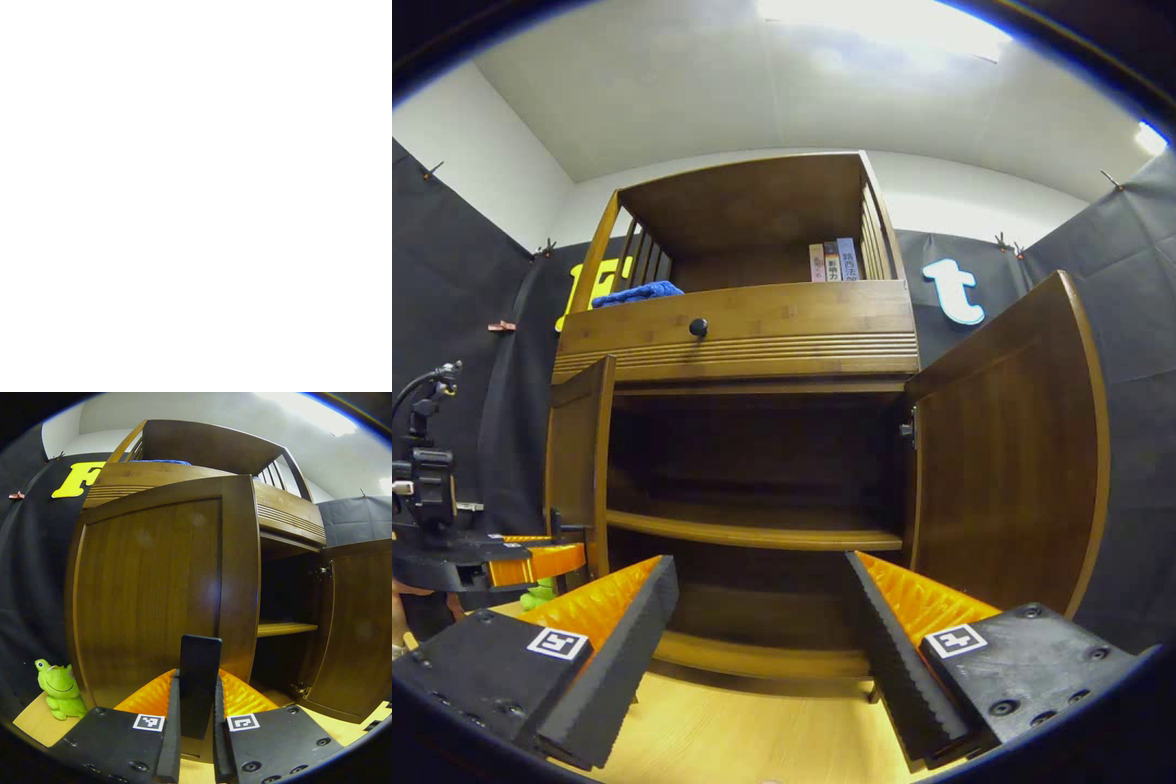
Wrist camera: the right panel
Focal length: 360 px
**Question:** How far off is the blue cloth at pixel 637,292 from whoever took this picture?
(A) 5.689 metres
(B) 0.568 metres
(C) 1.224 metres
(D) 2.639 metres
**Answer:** (B)

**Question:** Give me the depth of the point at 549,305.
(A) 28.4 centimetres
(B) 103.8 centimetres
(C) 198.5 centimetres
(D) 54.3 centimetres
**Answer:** (B)

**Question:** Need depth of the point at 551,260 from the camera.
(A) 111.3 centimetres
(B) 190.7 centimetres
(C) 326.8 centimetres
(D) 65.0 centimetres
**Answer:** (A)

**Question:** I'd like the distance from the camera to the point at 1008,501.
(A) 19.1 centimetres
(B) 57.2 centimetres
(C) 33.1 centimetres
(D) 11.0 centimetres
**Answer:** (A)

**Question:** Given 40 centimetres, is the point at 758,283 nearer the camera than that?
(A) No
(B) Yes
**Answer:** (A)

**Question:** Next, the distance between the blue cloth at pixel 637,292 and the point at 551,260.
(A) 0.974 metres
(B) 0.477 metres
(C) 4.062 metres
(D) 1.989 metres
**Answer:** (A)

